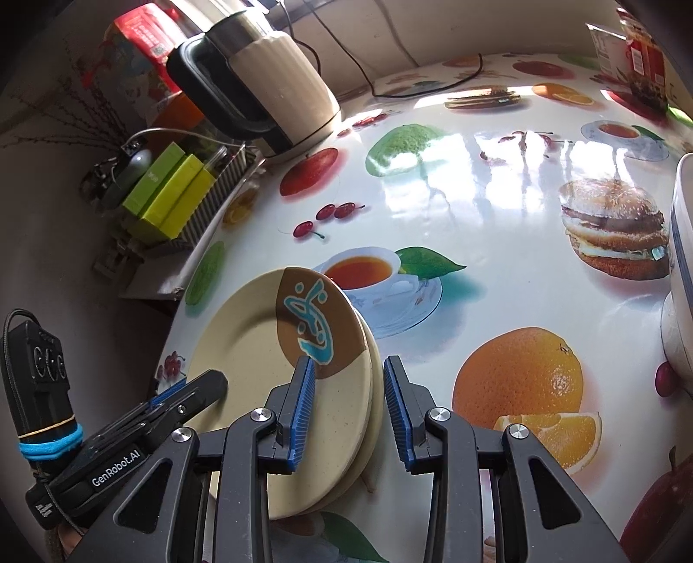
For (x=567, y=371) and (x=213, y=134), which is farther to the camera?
(x=213, y=134)

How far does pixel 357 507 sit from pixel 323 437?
0.050 m

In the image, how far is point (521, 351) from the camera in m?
0.103

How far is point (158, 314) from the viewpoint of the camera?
0.871m

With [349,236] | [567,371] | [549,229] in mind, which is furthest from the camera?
[349,236]

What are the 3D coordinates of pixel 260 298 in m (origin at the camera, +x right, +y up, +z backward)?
(-0.056, -0.003, -0.167)

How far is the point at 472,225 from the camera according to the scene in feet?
0.483

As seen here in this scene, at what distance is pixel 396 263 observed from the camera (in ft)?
0.535

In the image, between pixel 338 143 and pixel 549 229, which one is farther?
pixel 338 143

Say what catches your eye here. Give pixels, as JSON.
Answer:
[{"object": "bowl", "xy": [680, 269]}]

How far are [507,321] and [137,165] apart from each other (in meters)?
0.567

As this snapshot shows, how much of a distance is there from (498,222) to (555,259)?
0.140 feet

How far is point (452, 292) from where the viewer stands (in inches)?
5.32

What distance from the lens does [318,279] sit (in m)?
0.140

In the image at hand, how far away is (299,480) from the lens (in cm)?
9.2

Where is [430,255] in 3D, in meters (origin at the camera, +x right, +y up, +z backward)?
(0.050, 0.023, -0.153)

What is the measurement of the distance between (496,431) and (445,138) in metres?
0.230

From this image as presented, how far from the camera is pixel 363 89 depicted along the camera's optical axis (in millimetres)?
381
